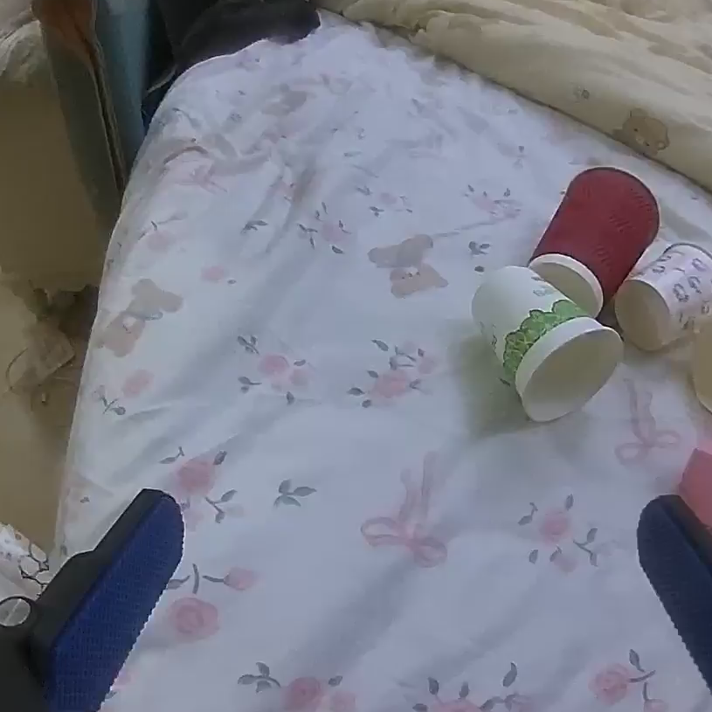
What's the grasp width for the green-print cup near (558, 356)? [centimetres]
I'd put it at 5.9 centimetres.
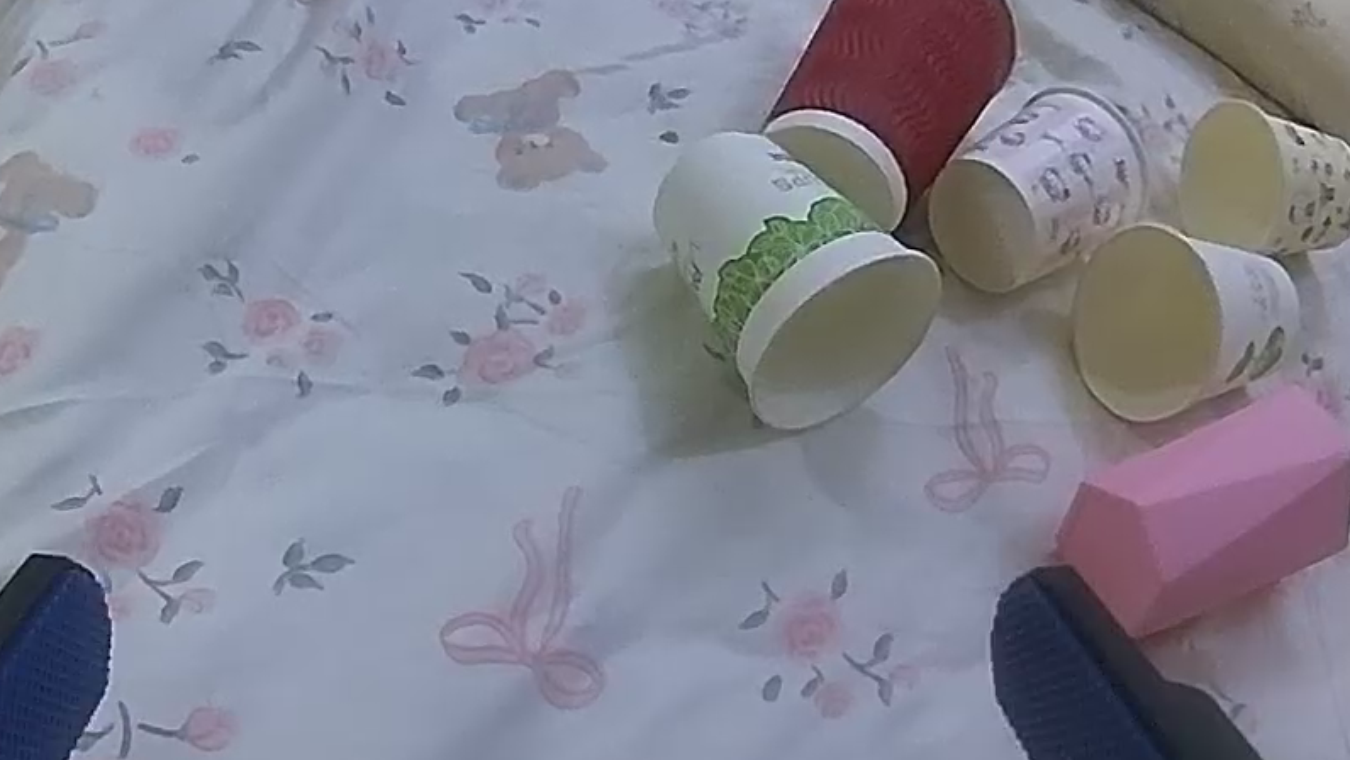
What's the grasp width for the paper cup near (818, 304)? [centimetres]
I'd put it at 6.1 centimetres.
